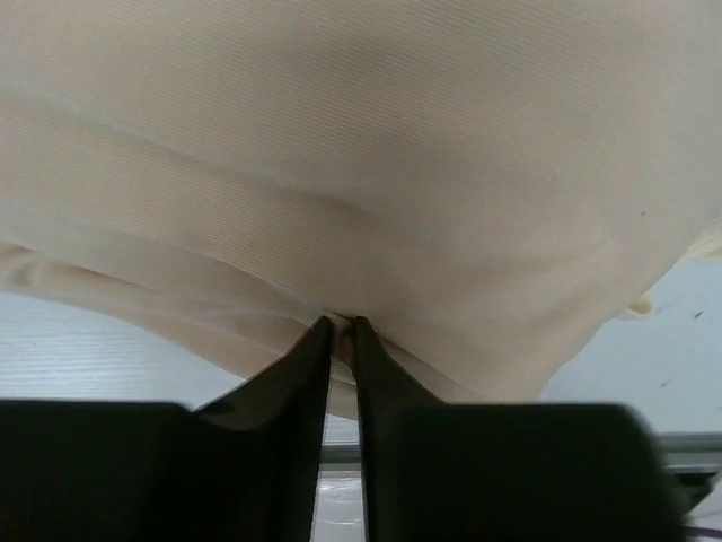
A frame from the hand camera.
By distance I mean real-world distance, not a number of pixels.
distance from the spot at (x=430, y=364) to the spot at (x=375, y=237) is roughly 5 centimeters
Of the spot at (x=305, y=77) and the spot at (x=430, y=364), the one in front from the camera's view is the spot at (x=305, y=77).
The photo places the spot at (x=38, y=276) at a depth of 16 centimeters.
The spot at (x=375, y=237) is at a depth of 14 centimeters.
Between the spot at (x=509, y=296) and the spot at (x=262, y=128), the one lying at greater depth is the spot at (x=509, y=296).
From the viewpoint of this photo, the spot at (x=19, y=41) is 11 centimeters away.
